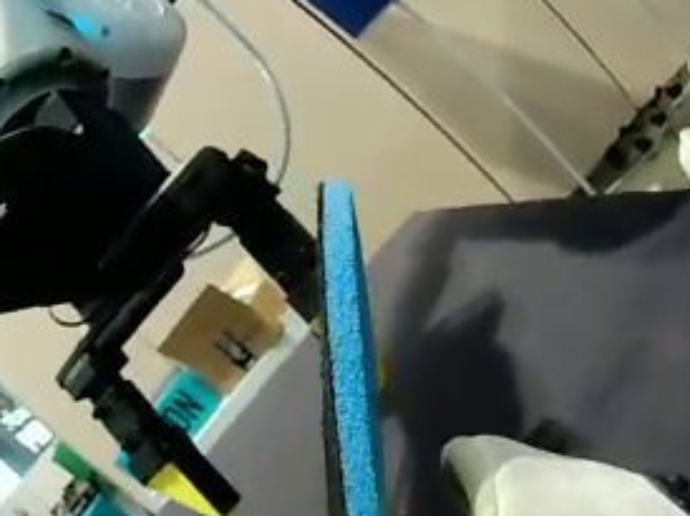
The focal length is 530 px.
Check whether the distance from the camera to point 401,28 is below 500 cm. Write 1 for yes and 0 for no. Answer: 1
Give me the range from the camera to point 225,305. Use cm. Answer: 147.8
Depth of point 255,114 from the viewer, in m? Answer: 2.044
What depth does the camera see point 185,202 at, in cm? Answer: 19.4
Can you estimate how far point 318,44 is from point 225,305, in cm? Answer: 112.7
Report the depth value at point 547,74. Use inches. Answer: 84.1
